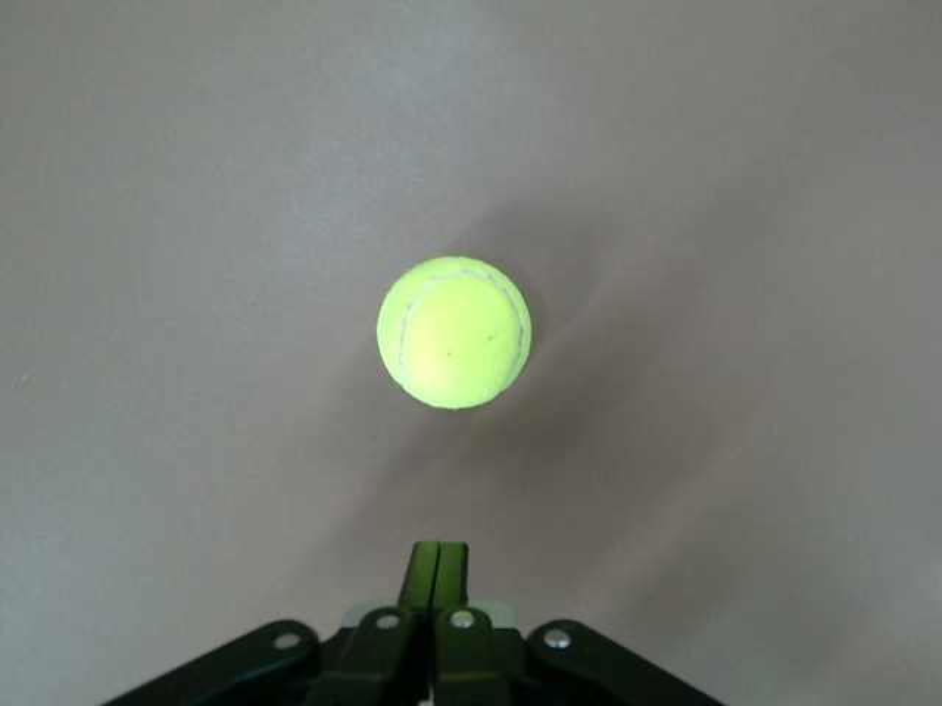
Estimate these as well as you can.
Estimate the tennis ball at column 452, row 324's real width, not how big it looks in the image.
[A] 10.6 cm [B] 6.4 cm [C] 17.7 cm
Answer: [B] 6.4 cm
Looking at this photo, what's the depth of the tennis ball at column 452, row 324?
[A] 22.2 cm [B] 36.8 cm
Answer: [A] 22.2 cm
